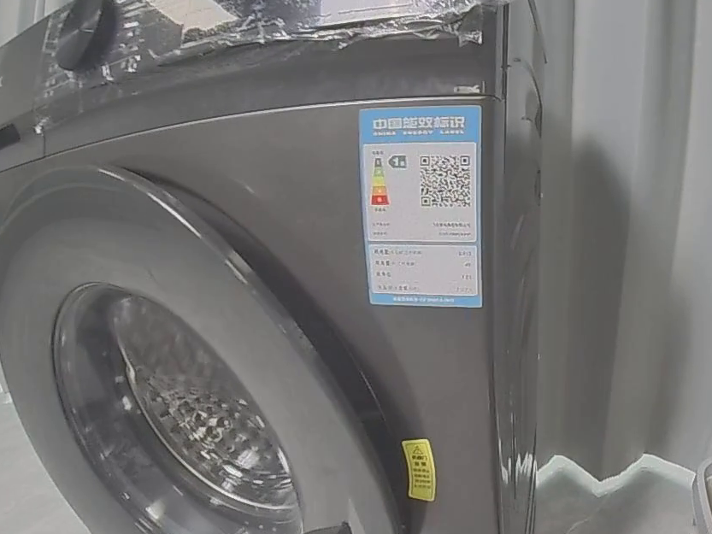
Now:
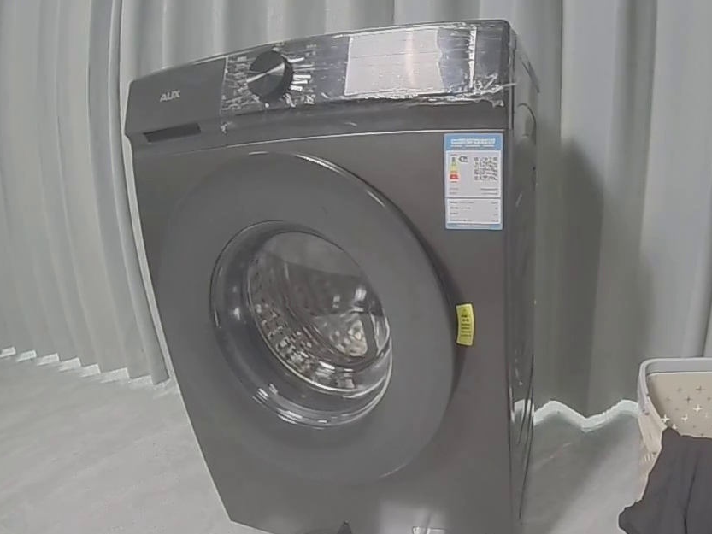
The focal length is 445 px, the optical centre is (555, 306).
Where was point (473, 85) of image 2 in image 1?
[420, 0]
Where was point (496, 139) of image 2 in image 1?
[466, 118]
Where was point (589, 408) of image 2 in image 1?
[604, 469]
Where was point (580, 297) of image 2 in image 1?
[596, 341]
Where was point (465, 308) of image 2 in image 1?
[418, 446]
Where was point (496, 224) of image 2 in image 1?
[468, 294]
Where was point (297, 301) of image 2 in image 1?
[184, 384]
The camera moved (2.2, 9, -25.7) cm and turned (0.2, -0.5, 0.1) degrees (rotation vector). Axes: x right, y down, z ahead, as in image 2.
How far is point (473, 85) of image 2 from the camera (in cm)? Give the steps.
Match in image 1: (420, 0)
Lens distortion: too large to triangulate
Depth by eye ≈ 44.4 cm
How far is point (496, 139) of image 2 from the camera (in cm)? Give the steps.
Match in image 1: (466, 118)
Lens distortion: too large to triangulate
Depth by eye ≈ 47.2 cm
